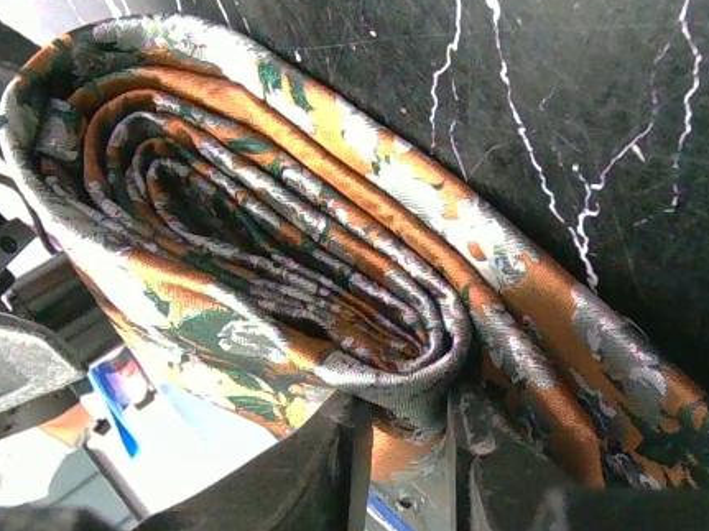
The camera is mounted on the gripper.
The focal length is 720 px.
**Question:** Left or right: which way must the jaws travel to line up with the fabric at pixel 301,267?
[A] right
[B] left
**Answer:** B

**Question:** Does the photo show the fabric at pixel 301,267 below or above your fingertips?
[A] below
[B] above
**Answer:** B

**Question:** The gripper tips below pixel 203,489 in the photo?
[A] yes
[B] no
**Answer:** B

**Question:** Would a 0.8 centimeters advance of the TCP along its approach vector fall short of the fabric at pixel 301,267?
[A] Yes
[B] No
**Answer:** A

